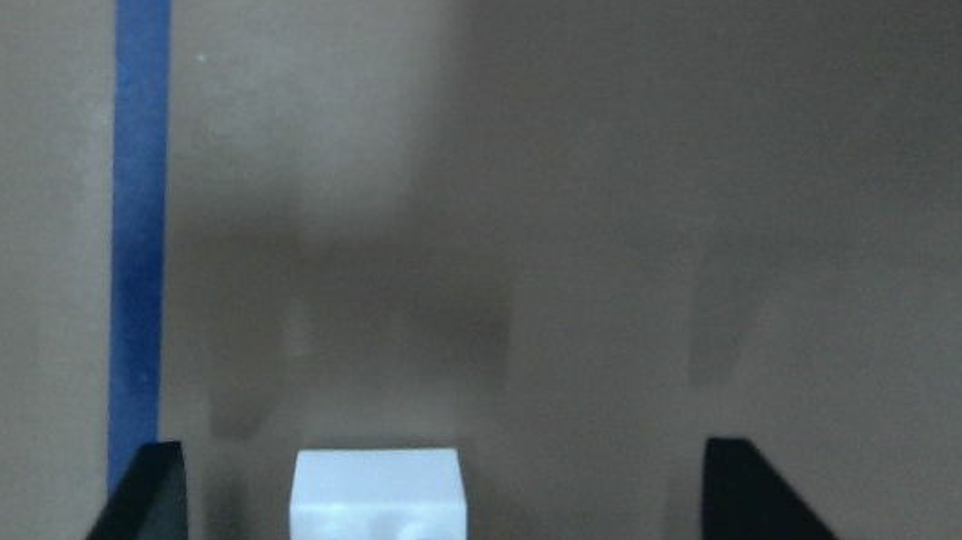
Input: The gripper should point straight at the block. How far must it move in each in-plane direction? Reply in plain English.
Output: For the TCP to aim directly at the block, the required in-plane correction is 1.4 cm left and 0.9 cm down.
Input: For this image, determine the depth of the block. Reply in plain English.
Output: Seen from the camera, the block lies at a depth of 15.5 cm.
